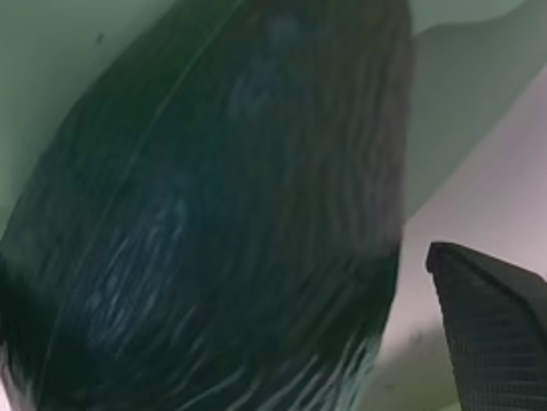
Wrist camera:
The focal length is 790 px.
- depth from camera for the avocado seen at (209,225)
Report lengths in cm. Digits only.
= 10.6
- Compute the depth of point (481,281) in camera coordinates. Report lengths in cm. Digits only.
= 11.7
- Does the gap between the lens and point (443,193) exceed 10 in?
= no
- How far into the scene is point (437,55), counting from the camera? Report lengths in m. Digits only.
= 0.155
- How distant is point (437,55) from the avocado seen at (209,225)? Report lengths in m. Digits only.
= 0.069
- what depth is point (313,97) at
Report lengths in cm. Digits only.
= 11.2
